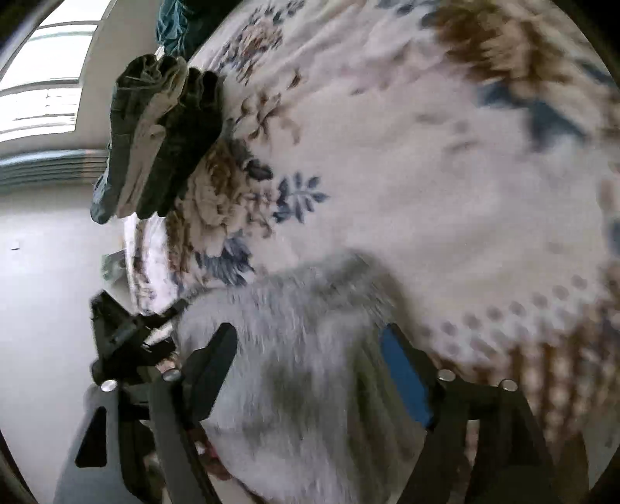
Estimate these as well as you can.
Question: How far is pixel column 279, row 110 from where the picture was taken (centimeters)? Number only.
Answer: 25.9

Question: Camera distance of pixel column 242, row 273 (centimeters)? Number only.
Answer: 31.9

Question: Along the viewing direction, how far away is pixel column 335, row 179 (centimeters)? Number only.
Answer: 22.2

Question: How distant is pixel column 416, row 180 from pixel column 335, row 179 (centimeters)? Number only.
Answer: 8.2

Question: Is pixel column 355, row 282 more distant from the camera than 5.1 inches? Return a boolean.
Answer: True

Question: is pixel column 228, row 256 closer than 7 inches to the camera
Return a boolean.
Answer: False

